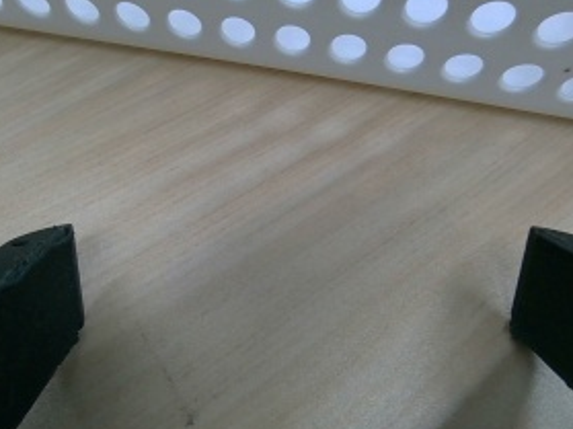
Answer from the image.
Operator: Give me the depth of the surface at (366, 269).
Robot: It's 10.5 cm away.
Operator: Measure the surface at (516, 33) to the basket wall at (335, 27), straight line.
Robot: The distance is about 3.9 cm.
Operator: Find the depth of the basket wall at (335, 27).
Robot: I'd estimate 10.6 cm.
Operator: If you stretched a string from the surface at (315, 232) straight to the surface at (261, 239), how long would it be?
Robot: Close to 1.3 cm.
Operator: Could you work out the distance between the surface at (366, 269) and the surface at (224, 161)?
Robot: It comes to 4.5 cm.
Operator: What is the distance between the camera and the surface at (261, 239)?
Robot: Around 10.6 cm.
